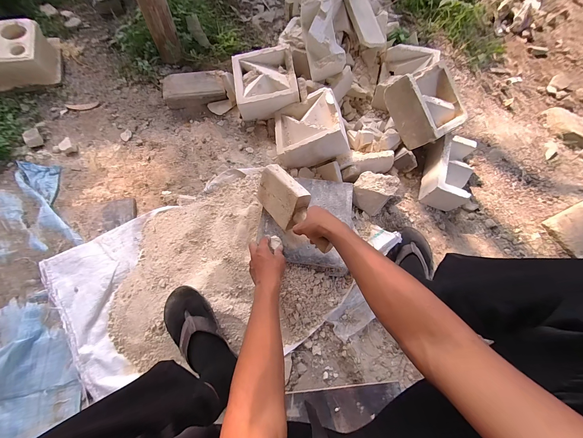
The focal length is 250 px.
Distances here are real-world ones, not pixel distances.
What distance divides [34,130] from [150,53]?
482 mm

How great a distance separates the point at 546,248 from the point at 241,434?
2.988ft

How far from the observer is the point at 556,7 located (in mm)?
1436

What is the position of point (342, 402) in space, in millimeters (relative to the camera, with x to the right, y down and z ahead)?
(98, 357, 482)

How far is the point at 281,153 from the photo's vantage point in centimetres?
73.8

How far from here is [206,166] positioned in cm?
80.5

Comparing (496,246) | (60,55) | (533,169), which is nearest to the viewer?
(496,246)

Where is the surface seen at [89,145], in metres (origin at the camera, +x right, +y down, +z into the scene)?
(-0.680, -0.248, 0.834)

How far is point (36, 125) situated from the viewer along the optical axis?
865 mm

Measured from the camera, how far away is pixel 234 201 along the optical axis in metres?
0.71

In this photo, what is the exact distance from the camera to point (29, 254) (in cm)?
67.0

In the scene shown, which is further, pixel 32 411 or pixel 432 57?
pixel 432 57

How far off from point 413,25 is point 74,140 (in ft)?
4.49

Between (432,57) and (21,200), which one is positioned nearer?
(21,200)

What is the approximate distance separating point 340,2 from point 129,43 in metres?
0.79

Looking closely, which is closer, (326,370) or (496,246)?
(326,370)

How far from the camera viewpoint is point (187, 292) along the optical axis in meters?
0.57

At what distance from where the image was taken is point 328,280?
0.65 meters

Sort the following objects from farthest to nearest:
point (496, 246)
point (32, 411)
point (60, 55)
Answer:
point (60, 55) → point (496, 246) → point (32, 411)

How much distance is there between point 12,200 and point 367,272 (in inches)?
40.37

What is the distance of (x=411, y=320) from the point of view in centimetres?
31.1

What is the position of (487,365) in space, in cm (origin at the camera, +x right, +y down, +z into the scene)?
(19.1, 14.2, 24.1)

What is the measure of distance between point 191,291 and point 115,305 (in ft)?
0.77
